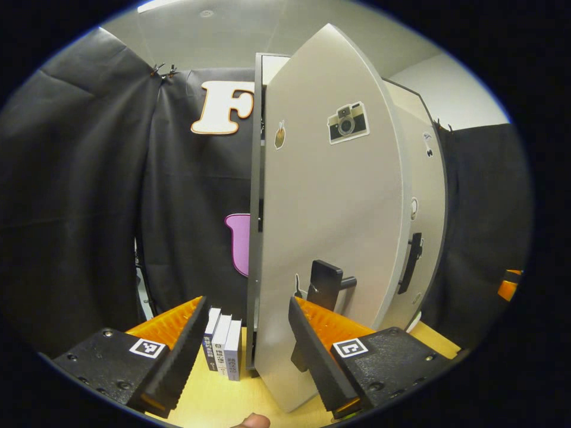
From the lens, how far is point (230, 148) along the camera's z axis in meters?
0.615

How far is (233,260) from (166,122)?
660mm

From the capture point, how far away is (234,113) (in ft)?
1.974

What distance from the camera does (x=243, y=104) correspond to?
597 mm

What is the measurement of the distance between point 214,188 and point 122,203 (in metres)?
0.322

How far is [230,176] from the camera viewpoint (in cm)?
63.0

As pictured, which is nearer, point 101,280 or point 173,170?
point 101,280

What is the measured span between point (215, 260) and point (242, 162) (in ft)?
1.369

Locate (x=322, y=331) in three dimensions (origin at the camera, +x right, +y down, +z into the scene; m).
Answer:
(0.025, 0.077, 0.090)

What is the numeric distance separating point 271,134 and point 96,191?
1.504 feet

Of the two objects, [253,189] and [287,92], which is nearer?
[287,92]

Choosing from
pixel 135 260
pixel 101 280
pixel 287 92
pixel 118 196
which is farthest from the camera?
pixel 135 260

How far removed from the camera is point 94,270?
0.913ft

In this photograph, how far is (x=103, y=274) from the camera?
12.35 inches

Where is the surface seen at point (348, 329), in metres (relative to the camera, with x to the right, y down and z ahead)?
(0.042, 0.077, 0.090)

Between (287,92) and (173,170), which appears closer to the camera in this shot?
(287,92)

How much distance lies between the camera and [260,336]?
0.330 metres

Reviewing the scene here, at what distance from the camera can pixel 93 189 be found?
0.286m

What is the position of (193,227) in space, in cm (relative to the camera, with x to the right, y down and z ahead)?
(-32.8, 5.7, 61.8)

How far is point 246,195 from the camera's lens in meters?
0.649

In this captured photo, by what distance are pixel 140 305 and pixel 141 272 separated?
0.182 metres

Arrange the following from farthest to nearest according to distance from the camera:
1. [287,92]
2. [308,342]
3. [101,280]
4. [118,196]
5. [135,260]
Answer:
[135,260] > [118,196] > [101,280] > [287,92] > [308,342]

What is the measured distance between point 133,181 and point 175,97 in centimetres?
43.4
